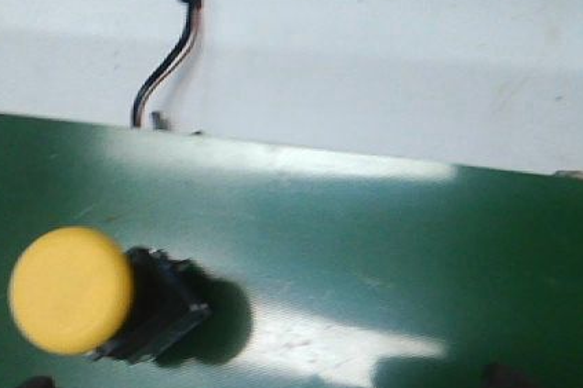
gripper aperture needed for the yellow button?
[A] 0.016 m
[B] 0.033 m

B

